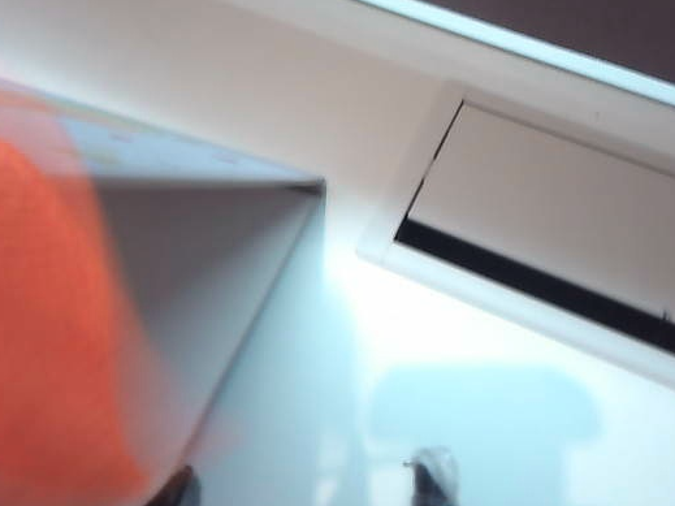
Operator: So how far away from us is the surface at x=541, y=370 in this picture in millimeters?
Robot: 240 millimetres.
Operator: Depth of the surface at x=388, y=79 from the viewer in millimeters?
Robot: 312 millimetres.
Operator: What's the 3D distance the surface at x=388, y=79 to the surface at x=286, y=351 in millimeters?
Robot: 156 millimetres.
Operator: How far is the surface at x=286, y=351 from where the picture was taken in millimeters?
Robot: 245 millimetres.
